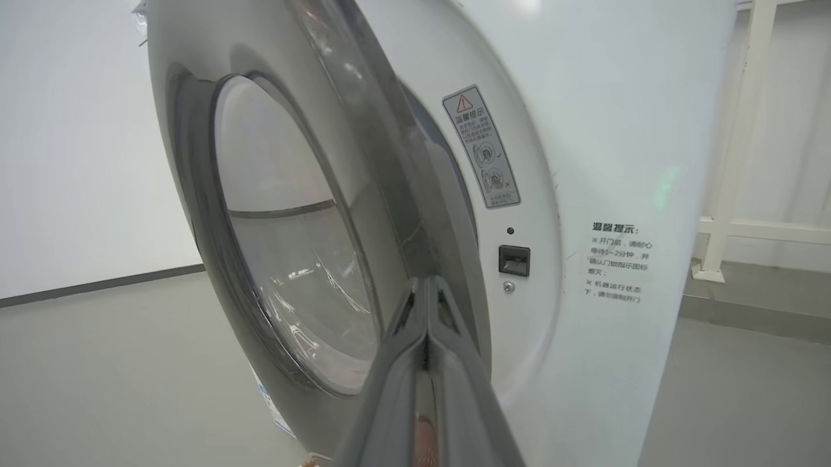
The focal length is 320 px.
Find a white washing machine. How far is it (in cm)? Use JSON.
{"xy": [526, 169], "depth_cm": 21.3}
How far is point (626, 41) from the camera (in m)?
0.149
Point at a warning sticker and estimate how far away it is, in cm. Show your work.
Pixel: (465, 107)
Edge pixels: (459, 91), (507, 205)
Span in pixels = √((507 - 459)² + (205 - 91)²) = 124 px
Physical span ≈ 8.4 cm
Depth = focal length × physical span / span in pixels = 320 × 8.4 / 124 = 21.7 cm
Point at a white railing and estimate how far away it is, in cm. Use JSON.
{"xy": [719, 226], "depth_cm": 88.6}
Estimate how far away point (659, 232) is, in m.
0.172
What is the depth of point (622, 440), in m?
0.235
